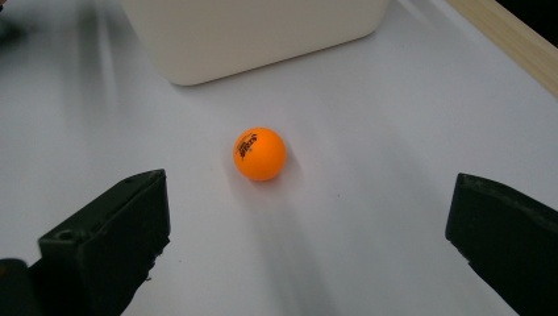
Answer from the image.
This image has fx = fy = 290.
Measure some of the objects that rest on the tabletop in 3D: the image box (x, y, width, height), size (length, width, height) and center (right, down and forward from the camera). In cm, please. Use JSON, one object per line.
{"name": "orange ping pong ball", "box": [233, 126, 54, 56], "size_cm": [3.5, 3.3, 3.8], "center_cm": [-1.4, 0.3, 21.6]}

